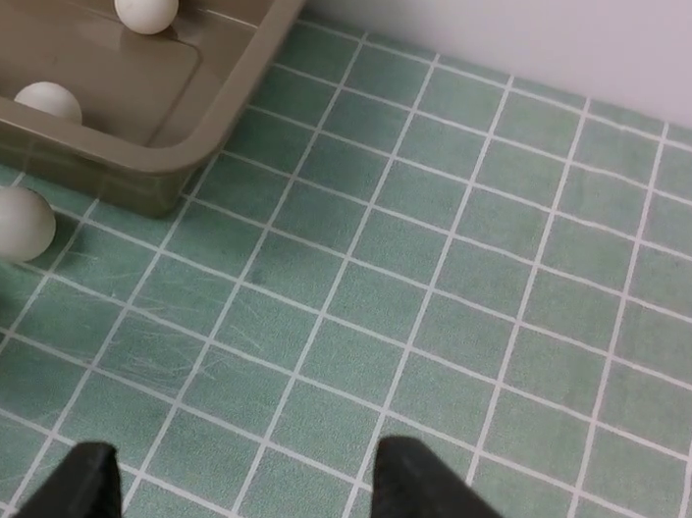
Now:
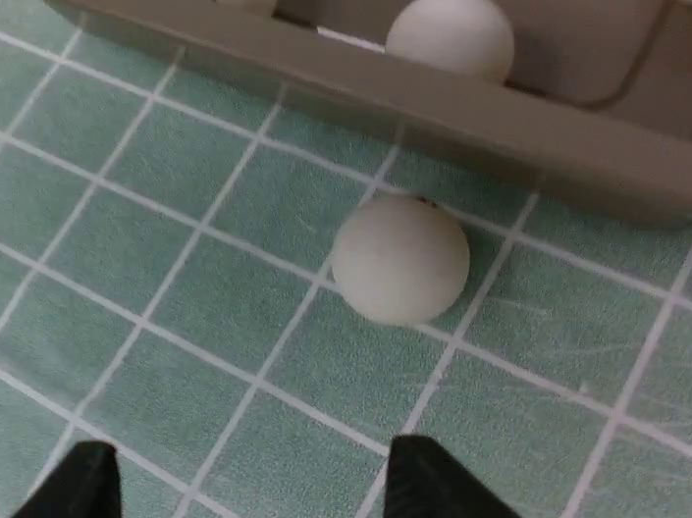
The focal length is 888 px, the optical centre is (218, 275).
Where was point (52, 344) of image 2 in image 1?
out of view
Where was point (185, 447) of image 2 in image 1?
out of view
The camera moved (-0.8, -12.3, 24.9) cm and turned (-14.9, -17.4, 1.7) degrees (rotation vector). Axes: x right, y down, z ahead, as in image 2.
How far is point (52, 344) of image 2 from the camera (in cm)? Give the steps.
In image 1: out of view, so can't triangulate
Depth ≈ 24.5 cm
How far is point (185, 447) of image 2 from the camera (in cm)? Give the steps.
In image 1: out of view, so can't triangulate
Depth ≈ 22.6 cm
